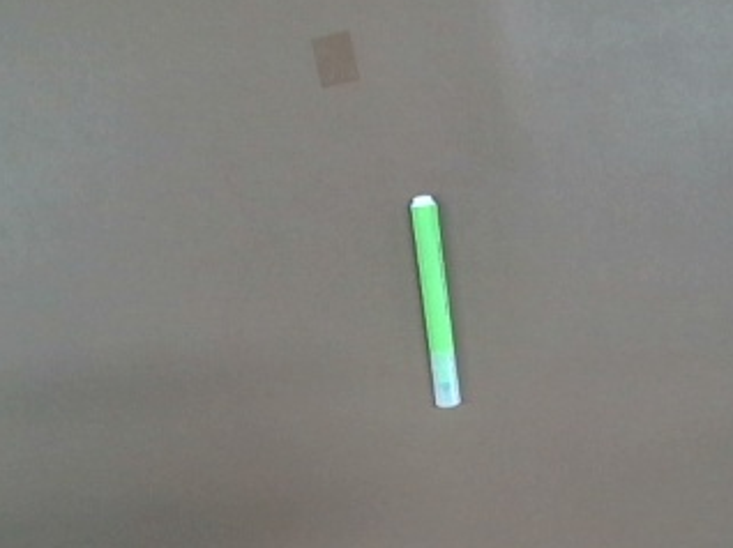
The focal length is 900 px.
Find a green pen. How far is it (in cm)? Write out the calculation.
Location: (427, 210)
Opposite edges: (422, 196), (449, 406)
Size in the image = √((449 - 422)² + (406 - 196)²) = 212 px
Real size ≈ 13.4 cm
Depth = focal length × real size / size in the image = 900 × 13.4 / 212 = 56.9 cm
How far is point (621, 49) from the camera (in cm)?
53.5
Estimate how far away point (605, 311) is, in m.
0.563
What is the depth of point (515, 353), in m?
0.568
